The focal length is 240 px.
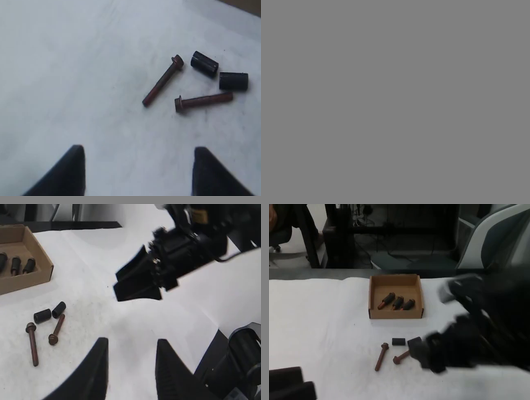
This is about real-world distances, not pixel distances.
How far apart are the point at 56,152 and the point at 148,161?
129mm

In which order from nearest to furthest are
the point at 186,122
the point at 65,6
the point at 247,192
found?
the point at 247,192 < the point at 186,122 < the point at 65,6

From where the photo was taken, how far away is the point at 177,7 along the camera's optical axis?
0.358 m

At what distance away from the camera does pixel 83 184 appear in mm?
119

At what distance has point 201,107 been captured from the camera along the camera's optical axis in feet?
0.989

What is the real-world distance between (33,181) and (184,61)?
0.254 m

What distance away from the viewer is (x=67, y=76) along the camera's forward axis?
0.380 m

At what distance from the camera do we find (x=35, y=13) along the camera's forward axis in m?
0.444

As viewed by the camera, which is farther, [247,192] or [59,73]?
[59,73]

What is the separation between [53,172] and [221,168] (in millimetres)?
67

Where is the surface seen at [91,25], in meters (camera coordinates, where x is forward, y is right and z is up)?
(0.398, -0.062, 0.116)

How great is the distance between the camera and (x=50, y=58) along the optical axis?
1.314ft

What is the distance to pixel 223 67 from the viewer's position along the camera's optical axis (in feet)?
1.015

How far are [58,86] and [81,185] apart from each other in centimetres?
28.2

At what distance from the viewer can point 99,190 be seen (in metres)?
0.309

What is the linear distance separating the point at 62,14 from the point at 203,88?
0.878ft

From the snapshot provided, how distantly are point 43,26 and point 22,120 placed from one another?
6.36 inches

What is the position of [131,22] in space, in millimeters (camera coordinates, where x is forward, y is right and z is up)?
(375, 2, 115)

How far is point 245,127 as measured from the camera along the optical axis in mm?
279

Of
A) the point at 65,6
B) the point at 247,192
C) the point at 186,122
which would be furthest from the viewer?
the point at 65,6

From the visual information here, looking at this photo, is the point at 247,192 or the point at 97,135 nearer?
the point at 247,192

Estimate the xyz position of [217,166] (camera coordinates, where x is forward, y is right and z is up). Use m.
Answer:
(0.103, 0.036, -0.028)

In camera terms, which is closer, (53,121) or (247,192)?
(247,192)
